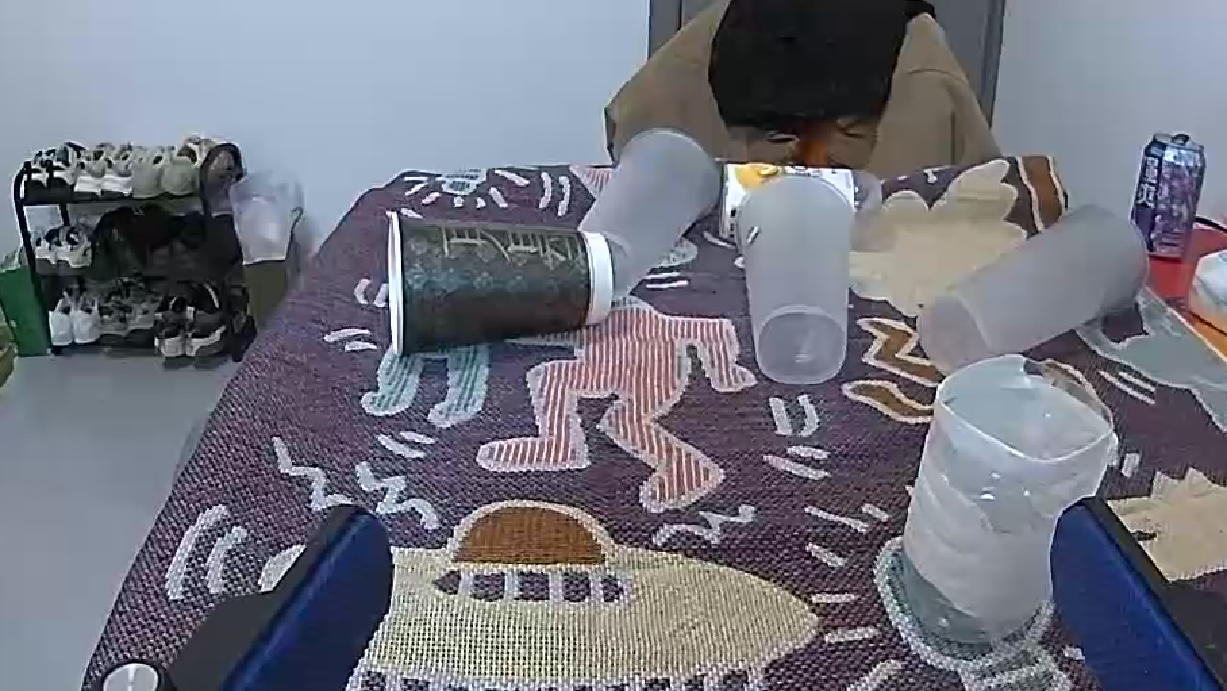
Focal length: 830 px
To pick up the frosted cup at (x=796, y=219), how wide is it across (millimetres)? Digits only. 65
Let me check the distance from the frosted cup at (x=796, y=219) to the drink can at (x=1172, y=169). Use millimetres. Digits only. 403
